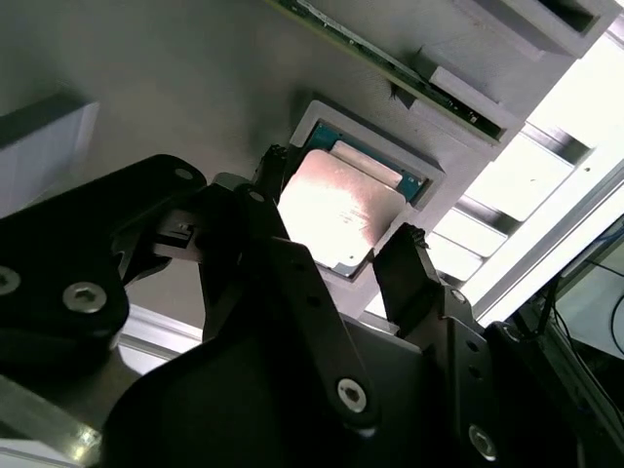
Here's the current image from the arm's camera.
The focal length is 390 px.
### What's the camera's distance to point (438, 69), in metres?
approximately 0.111 metres

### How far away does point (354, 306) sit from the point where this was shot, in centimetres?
approximately 19.2 centimetres

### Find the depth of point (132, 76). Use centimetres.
approximately 13.6 centimetres

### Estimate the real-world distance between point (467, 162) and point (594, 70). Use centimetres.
approximately 5.4 centimetres

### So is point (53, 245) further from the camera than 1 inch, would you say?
yes

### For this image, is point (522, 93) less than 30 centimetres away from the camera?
yes

